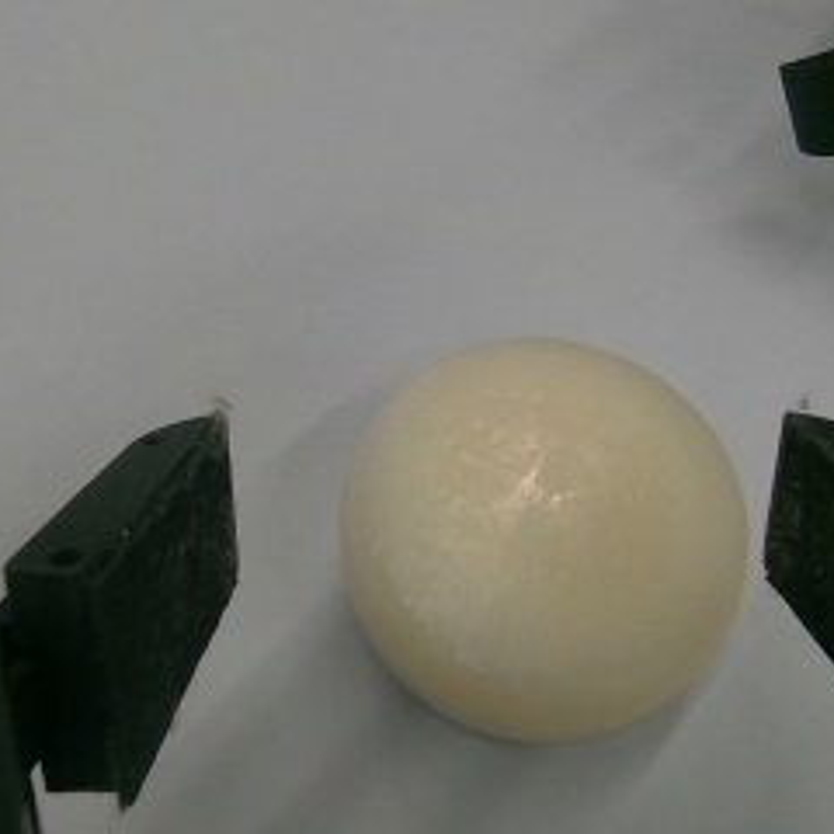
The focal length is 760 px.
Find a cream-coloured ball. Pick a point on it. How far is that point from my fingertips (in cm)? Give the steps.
Where the fingertips would meet: at (488, 467), depth ≈ 11.4 cm
Cream-coloured ball: at (543, 512), depth ≈ 11.5 cm
Forward = object depth − fingertip depth = 11.5 − 11.4 = 0.1 cm
Right of the fingertips ≈ 0.9 cm
Down from the fingertips ≈ 0.7 cm
Straight-line distance = √(forward² + right² + down²) = √(0.1² + 0.9² + 0.7²) = 1.1 cm
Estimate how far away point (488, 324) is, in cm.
18.0
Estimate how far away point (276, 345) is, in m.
0.17
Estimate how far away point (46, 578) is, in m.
0.06
